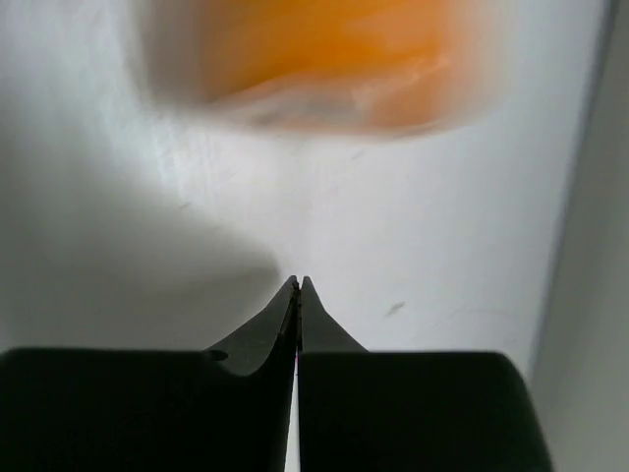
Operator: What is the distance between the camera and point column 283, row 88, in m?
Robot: Point column 283, row 88 sits 0.135m from the camera.
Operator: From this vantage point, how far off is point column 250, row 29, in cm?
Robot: The camera is separated from point column 250, row 29 by 12.3cm.
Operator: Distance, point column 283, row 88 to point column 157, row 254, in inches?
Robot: The straight-line distance between point column 283, row 88 and point column 157, row 254 is 2.8in.
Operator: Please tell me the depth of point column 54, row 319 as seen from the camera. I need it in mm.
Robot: Point column 54, row 319 has a depth from the camera of 117mm.
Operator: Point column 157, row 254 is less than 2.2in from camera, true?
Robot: no
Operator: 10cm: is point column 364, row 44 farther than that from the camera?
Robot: yes
